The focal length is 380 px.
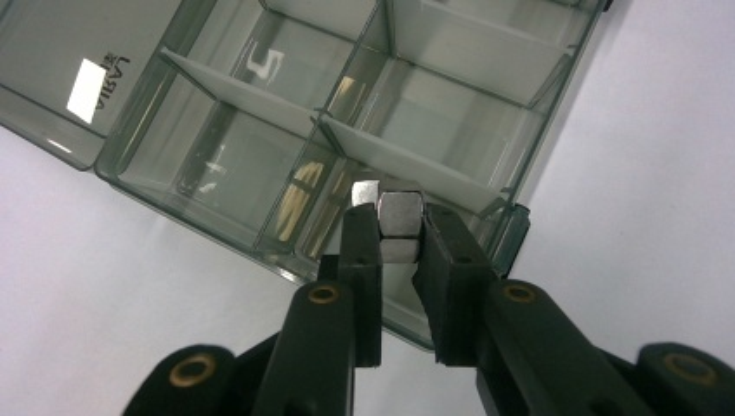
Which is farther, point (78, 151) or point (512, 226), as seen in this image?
point (78, 151)

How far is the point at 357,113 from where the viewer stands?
0.515 ft

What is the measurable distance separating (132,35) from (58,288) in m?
0.123

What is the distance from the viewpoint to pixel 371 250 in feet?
0.258

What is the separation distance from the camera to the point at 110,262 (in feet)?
0.549

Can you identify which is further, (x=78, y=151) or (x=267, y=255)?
(x=78, y=151)

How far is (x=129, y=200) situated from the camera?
17.0 cm

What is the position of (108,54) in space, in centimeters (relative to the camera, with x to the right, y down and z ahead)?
(-12.5, -7.4, 18.0)

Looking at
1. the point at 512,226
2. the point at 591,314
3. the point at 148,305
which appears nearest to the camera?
the point at 512,226

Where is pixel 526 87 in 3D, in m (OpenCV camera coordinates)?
(0.060, -0.046, 0.141)

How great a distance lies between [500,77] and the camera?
0.471ft

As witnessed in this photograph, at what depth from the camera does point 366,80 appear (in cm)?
14.9

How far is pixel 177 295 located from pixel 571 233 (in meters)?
0.165

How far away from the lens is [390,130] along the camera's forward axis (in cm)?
16.0

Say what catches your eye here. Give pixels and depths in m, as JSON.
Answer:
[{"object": "steel nut", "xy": [399, 214], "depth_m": 0.092}]

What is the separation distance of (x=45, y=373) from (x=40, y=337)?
0.052 feet

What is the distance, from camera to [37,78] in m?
0.182

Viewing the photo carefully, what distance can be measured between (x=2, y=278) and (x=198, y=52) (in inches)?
5.42
